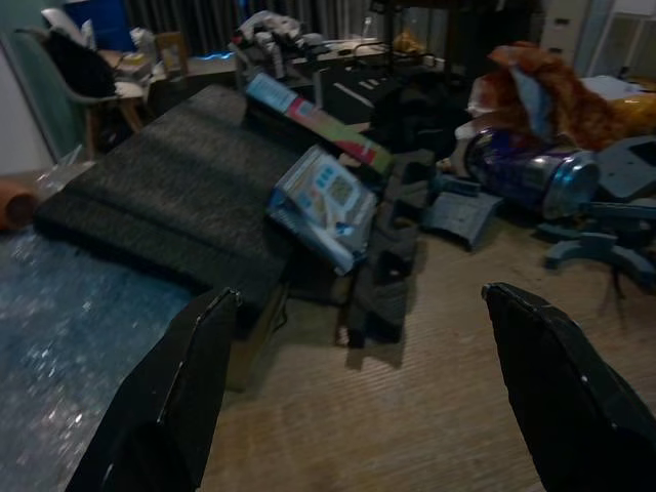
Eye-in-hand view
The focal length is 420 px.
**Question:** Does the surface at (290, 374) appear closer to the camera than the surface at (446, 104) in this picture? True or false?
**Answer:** true

